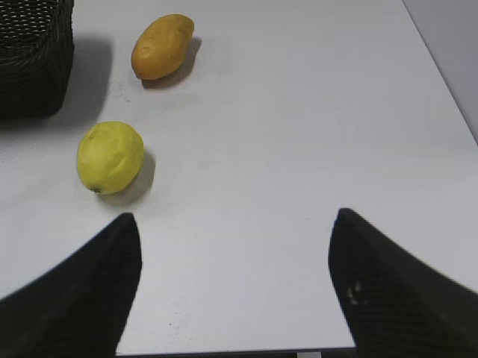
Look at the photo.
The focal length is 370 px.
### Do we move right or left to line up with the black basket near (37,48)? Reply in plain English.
Going by the photo, left.

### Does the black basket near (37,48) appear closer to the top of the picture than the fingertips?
Yes.

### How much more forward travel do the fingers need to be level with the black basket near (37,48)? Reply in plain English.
Around 0.311 meters forward.

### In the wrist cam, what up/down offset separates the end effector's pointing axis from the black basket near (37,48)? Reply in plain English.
Estimate: 0.025 meters up.

